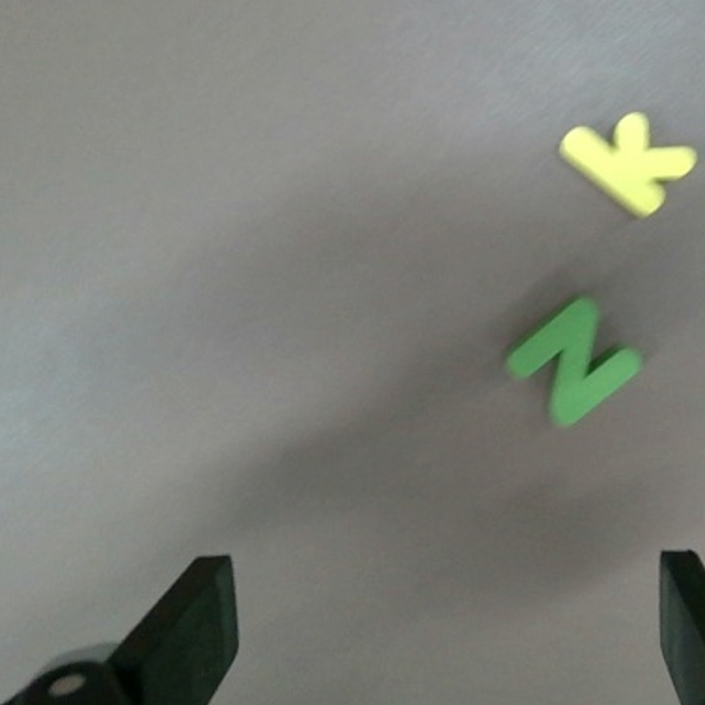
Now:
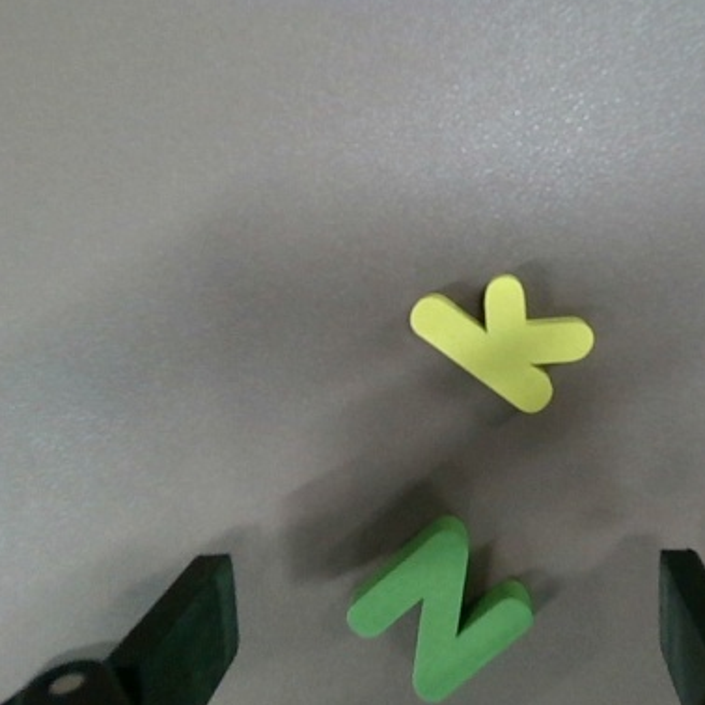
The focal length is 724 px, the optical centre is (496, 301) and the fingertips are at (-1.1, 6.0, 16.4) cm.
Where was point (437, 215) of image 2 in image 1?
[579, 74]
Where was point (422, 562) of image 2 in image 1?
[561, 324]
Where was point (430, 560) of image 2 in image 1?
[567, 323]
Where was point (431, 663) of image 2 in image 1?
[565, 396]
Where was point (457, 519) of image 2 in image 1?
[588, 295]
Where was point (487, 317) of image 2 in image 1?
[618, 144]
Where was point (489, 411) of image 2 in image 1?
[613, 217]
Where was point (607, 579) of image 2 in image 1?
[696, 342]
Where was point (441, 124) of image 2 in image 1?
[585, 2]
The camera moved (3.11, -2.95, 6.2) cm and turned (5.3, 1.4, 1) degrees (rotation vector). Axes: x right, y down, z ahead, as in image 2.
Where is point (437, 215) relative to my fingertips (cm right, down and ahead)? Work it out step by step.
Same point in image 1: (579, 74)
Lens distortion: small
With the camera's turn undone = (579, 74) rotated by (-5.3, -1.4, -1) degrees = (556, 145)
Parallax in x = 556 − 437 = 119 px
Pixels from centre = 556 − 496 = 60 px
Depth = (focal length × move right − pixels from centre × move ahead) / parallax = (724 × 3.11 − 60 × 6.2) / 119 = (2251.64 − 372) / 119 = 1879.64 / 119 = 15.8 cm
Right of the camera = (x − centre x) × depth / focal length = (437 − 496) × 15.8 / 724 = -1.3 cm
Down from the camera = (y − centre y) × depth / focal length = (215 − 301) × 15.8 / 724 = -1.9 cm
Offset = (right, down, depth) − fingertips = (-1.3, -1.9, 15.8) − (-1.1, 6.0, 16.4) = (-0.2, -7.9, -0.6) cm
Between the fingers? no
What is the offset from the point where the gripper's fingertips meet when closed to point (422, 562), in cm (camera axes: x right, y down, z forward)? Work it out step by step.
Same point in image 1: (561, 324)
Lens distortion: small
With the camera's turn undone = (561, 324) rotated by (-5.3, -1.4, -1) degrees = (545, 390)
Parallax in y = 390 − 562 = -172 px
Pixels from centre = 390 − 301 = 89 px
Depth = (focal length × move down − pixels from centre × move ahead) / parallax = (724 × (-2.95) − 89 × 6.2) / (-172) = (-2135.8 − 551.8) / (-172) = -2687.6 / (-172) = 15.6 cm
Right of the camera = (x − centre x) × depth / focal length = (422 − 496) × 15.6 / 724 = -1.6 cm
Down from the camera = (y − centre y) × depth / focal length = (562 − 301) × 15.6 / 724 = 5.6 cm
Offset = (right, down, depth) − fingertips = (-1.6, 5.6, 15.6) − (-1.1, 6.0, 16.4) = (-0.5, -0.4, -0.8) cm
Between the fingers? yes
